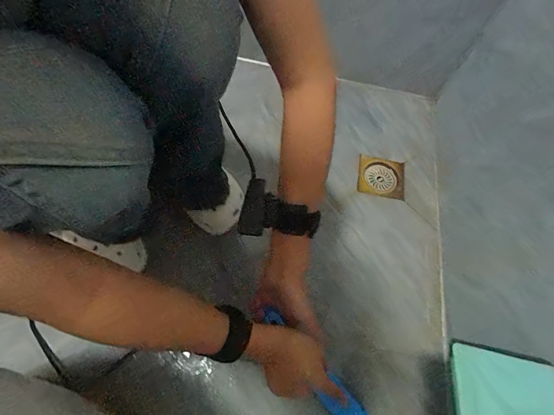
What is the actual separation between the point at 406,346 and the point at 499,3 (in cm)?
61.2

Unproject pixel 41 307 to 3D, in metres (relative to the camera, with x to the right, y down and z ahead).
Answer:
(-0.174, 0.074, 0.218)

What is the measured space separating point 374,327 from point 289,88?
1.358 feet

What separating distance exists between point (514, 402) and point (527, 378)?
0.103 ft

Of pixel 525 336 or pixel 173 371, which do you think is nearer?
pixel 525 336

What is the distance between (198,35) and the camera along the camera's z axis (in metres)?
0.201

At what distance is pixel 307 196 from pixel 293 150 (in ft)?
0.170

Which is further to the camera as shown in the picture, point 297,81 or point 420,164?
point 420,164

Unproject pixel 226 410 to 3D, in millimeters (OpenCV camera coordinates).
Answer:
(-73, 298, 433)

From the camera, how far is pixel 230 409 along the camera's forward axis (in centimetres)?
43.4

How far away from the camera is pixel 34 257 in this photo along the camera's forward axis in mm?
210

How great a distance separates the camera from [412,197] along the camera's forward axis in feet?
2.156

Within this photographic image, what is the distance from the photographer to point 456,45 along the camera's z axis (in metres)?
0.614

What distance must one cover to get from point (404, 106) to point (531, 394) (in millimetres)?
624

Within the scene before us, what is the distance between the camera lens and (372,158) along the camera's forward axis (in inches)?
27.06

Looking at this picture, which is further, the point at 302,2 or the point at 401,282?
the point at 401,282

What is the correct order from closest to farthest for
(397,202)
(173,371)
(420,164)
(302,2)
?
(302,2) → (173,371) → (397,202) → (420,164)

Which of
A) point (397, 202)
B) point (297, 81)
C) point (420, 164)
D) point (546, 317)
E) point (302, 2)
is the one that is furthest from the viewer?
point (420, 164)

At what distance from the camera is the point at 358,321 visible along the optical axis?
50.4 centimetres

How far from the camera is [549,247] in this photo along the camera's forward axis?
365 mm

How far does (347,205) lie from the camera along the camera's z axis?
1.997 ft

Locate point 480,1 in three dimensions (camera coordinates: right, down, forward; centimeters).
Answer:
(37.6, -38.0, 54.6)

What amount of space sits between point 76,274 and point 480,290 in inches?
20.46
